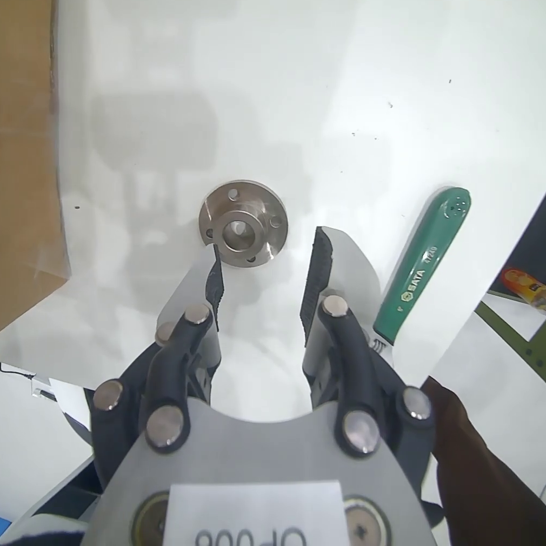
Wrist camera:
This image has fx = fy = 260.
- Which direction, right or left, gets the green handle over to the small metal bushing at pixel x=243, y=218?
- Left.
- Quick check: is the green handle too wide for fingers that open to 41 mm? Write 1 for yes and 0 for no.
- 0
